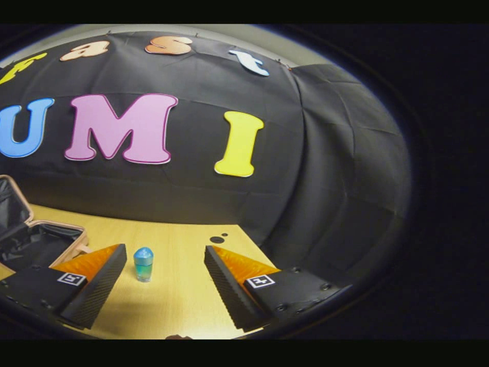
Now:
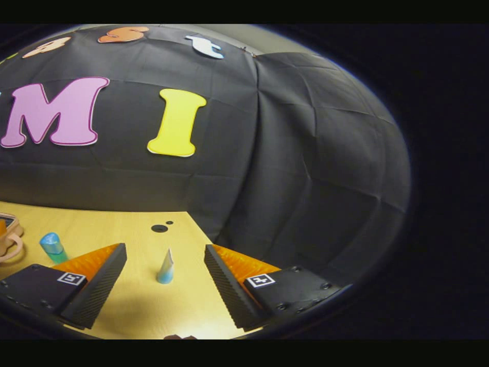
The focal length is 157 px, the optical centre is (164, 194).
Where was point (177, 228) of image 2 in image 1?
[231, 239]
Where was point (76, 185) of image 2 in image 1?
[144, 199]
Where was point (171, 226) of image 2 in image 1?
[226, 237]
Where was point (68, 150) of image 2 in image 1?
[140, 167]
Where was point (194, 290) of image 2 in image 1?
hidden
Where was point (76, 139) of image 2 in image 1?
[150, 158]
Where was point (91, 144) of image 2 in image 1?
[164, 163]
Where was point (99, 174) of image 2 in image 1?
[168, 190]
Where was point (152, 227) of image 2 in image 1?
[211, 239]
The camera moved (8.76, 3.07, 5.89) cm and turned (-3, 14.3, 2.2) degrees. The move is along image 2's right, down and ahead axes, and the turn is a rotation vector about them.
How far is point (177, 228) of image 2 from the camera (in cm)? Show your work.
Same point in image 1: (231, 239)
Lens distortion: too large to triangulate
Depth by eye: about 48.5 cm
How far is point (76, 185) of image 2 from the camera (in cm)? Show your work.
Same point in image 1: (144, 199)
Lens distortion: too large to triangulate
Depth by eye: about 46.3 cm
